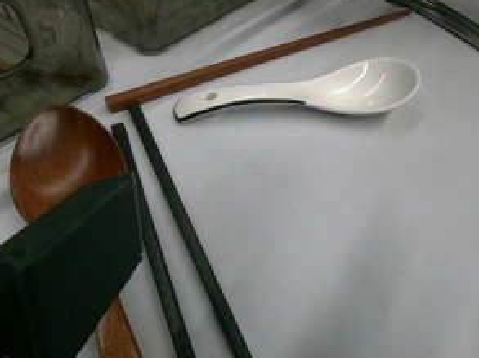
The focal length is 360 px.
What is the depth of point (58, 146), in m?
0.15
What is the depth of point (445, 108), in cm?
22.1
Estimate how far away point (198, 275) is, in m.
0.14
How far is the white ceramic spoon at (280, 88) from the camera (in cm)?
19.4
